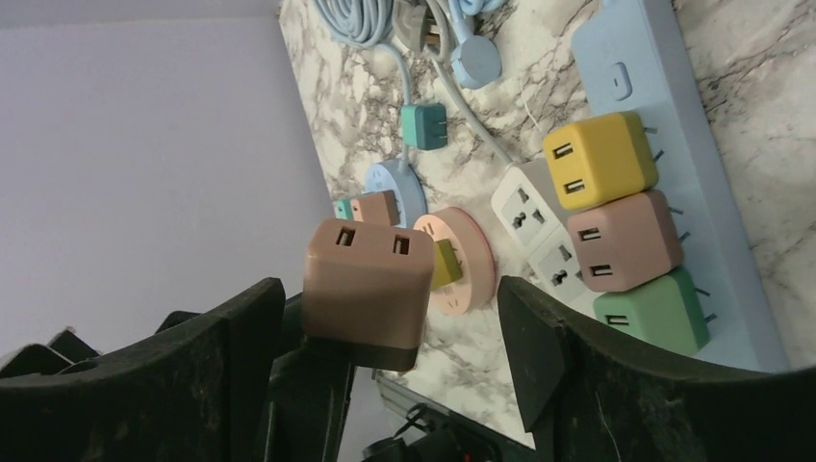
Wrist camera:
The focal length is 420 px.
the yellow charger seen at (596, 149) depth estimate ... 7.5 inches
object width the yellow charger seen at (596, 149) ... 1.9 inches
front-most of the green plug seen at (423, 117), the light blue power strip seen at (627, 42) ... the light blue power strip
